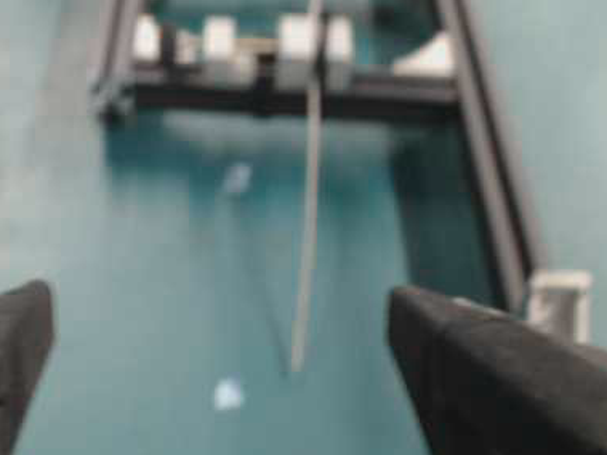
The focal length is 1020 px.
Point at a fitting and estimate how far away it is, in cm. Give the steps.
Pixel: (562, 306)
Edge pixels: (524, 304), (590, 306)
Span in the image = √((590 − 524)² + (306 − 304)²) = 66 px
Actual span ≈ 2.3 cm
Distance from the camera = focal length × actual span ÷ span in the image = 1020 × 2.3 ÷ 66 = 35.5 cm
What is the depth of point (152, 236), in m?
0.436
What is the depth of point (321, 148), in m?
0.483
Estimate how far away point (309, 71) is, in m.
0.450
